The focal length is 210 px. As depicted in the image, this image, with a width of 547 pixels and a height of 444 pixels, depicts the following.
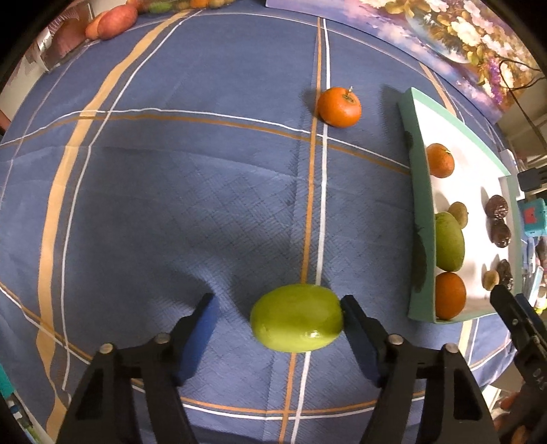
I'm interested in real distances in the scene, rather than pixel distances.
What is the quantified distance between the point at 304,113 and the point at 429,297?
6.69 inches

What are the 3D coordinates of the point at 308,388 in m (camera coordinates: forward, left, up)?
(0.120, -0.022, -0.104)

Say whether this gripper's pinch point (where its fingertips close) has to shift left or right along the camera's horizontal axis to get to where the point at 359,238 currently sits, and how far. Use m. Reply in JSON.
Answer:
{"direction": "right", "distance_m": 0.059}

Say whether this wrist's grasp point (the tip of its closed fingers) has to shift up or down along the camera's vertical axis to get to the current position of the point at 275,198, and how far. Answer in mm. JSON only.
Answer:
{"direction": "up", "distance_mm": 62}

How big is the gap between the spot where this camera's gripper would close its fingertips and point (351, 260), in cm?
5.6

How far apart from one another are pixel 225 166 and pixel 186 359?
0.115m

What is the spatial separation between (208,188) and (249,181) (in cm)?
2.7

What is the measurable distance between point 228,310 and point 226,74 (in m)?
0.193

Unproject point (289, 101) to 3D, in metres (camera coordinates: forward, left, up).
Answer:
(0.146, -0.011, 0.115)

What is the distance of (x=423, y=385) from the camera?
13.1 centimetres

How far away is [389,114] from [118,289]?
280mm

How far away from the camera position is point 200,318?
0.286 feet

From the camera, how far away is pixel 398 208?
0.489 ft

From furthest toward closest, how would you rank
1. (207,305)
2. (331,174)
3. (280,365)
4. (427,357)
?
(331,174) → (280,365) → (207,305) → (427,357)

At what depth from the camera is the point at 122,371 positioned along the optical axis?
5.1 centimetres

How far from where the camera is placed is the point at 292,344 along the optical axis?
0.094 meters

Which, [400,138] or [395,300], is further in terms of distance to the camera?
[400,138]

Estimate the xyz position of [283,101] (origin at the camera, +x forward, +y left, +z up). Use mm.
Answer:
(145, -6, 114)

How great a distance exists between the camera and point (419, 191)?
0.461 feet

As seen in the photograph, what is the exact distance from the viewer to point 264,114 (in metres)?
0.141

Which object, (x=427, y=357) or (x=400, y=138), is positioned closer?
(x=427, y=357)

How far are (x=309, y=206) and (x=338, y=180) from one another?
0.104 feet

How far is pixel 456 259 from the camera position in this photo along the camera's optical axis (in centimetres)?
11.7

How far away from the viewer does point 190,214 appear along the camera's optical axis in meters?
0.124

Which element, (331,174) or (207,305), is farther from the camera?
(331,174)

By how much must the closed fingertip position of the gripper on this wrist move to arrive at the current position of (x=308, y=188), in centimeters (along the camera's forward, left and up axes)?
(0.8, -2.2, 7.0)

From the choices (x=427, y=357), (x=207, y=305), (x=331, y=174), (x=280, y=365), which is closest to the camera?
(x=427, y=357)
